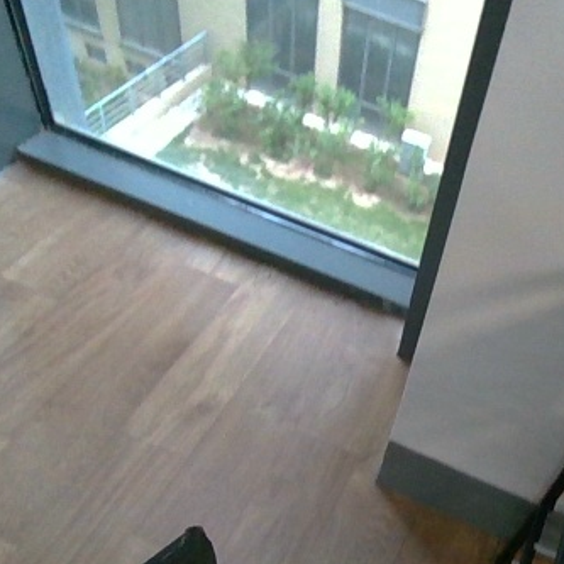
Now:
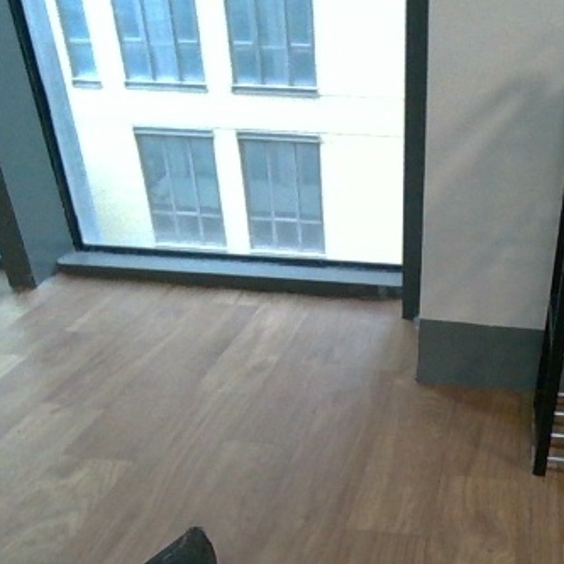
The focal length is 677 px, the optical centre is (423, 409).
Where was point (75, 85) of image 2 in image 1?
out of view
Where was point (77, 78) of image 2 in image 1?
out of view
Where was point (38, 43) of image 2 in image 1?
out of view
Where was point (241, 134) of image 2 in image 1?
out of view
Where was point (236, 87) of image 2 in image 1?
out of view
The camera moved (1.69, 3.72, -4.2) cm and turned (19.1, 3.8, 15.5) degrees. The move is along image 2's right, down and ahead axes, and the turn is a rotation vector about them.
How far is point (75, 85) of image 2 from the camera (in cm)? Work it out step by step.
Match in image 1: out of view, so can't triangulate
Depth by eye ≈ 148.0 cm
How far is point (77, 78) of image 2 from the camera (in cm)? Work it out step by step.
Match in image 1: out of view, so can't triangulate
Depth by eye ≈ 147.1 cm
